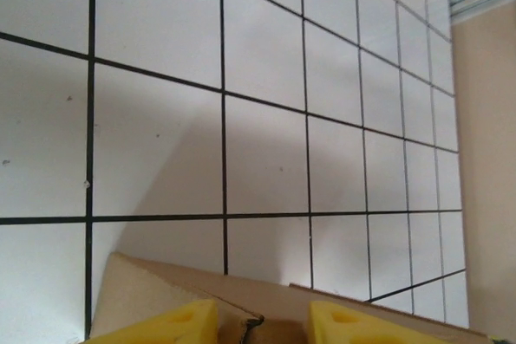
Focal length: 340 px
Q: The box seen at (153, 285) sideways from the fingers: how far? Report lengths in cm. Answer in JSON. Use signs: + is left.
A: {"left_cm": 4.5}
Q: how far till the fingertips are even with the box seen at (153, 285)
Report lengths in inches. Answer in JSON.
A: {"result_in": 1.7}
